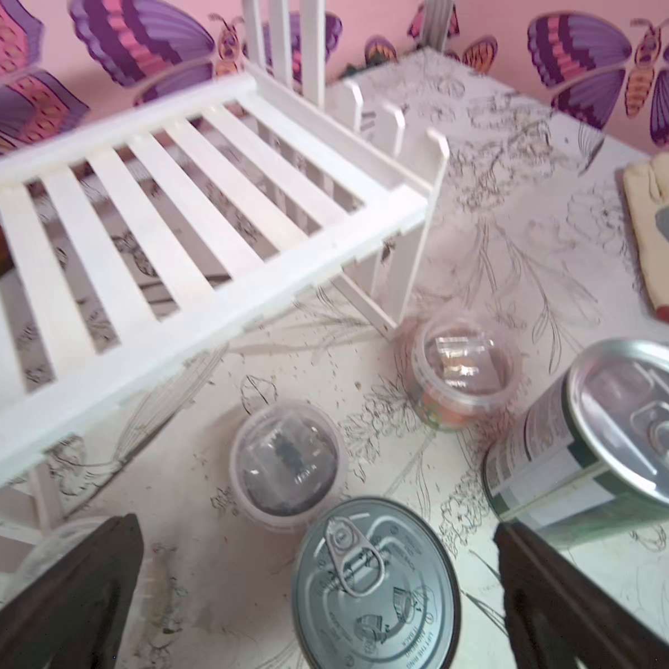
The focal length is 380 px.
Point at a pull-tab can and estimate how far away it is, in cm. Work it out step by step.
Pixel: (374, 585)
Edge pixels: (291, 582), (457, 582)
Size in the image = 457 - 291 = 166 px
True size ≈ 7.3 cm
Distance = focal length · true size / size in the image = 380 · 7.3 / 166 = 16.7 cm
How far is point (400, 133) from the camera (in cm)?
21.9
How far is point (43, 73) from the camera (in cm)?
41.8
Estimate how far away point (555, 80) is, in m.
0.562
